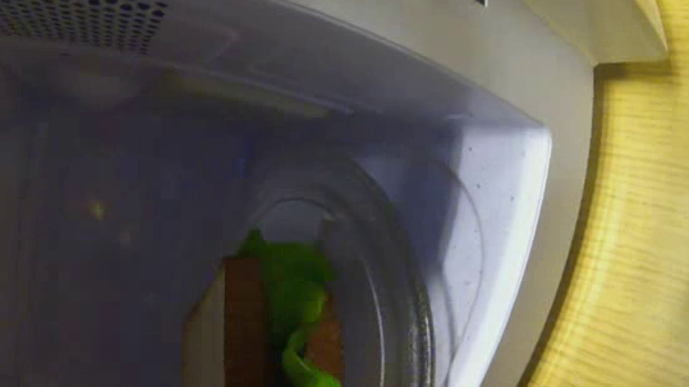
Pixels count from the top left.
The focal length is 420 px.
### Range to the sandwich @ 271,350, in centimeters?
The sandwich @ 271,350 sits about 11.6 centimeters away.

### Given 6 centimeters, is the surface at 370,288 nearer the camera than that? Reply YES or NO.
NO

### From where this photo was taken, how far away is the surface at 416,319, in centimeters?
About 13.0 centimeters.

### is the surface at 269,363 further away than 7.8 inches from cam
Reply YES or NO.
NO

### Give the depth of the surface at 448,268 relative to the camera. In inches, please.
About 4.9 inches from the camera.

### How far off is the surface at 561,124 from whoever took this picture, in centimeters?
Looks like 10.4 centimeters.

